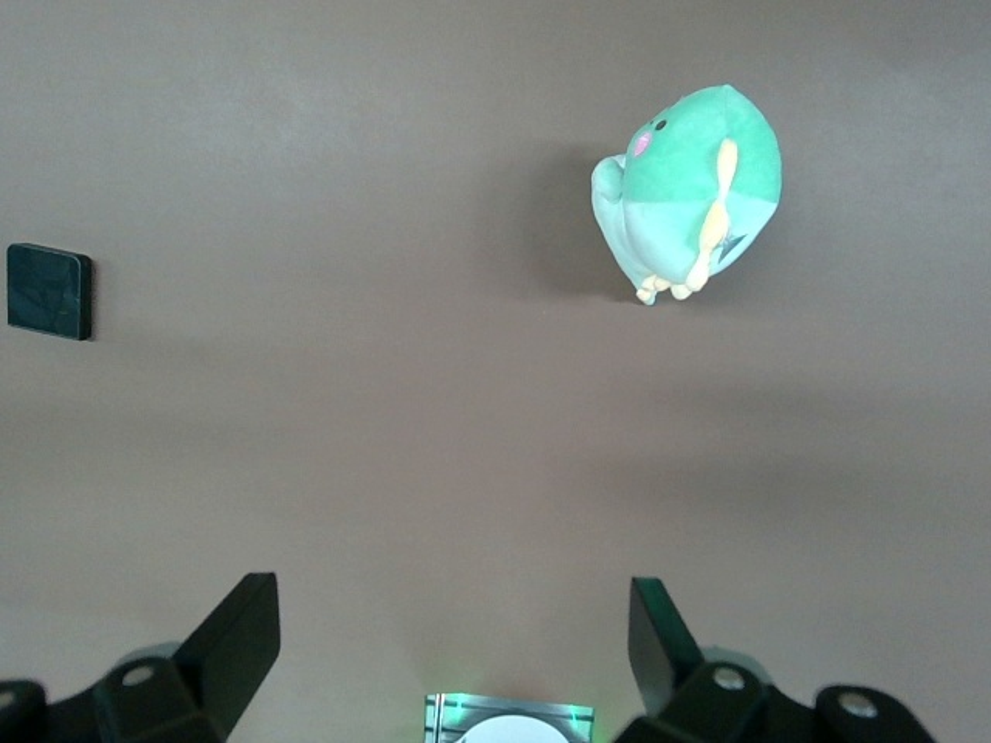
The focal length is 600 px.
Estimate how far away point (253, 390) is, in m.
0.61
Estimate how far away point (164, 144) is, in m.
0.55
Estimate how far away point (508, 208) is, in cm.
55.5
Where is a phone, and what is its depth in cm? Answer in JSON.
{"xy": [50, 290], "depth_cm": 57.6}
